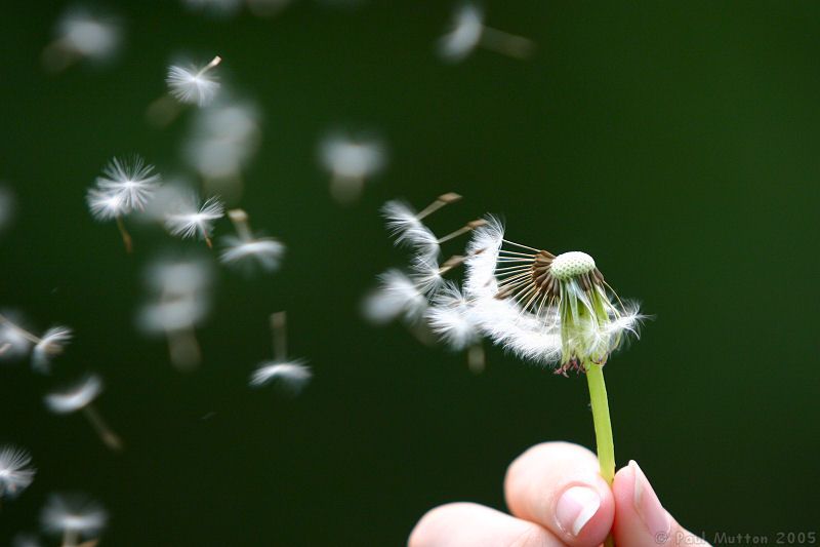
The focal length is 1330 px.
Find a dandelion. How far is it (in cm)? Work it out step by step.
Position in the image: (551, 314)
Edges: (482, 228), (613, 476)
Apparent size = √((613 − 482)² + (476 − 228)²) = 280 px
True size ≈ 5.0 cm
Distance from the camera = focal length × true size ÷ apparent size = 1330 × 5.0 ÷ 280 = 23.8 cm
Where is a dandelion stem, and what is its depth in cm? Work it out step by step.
Position in the image: (602, 426)
Edges: (591, 362), (614, 545)
Apparent size = √((614 − 591)² + (545 − 362)²) = 184 px
True size ≈ 3.1 cm
Distance from the camera = focal length × true size ÷ apparent size = 1330 × 3.1 ÷ 184 = 22.4 cm
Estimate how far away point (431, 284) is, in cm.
26.7
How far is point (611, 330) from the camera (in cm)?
23.1
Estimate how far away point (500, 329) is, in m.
0.241
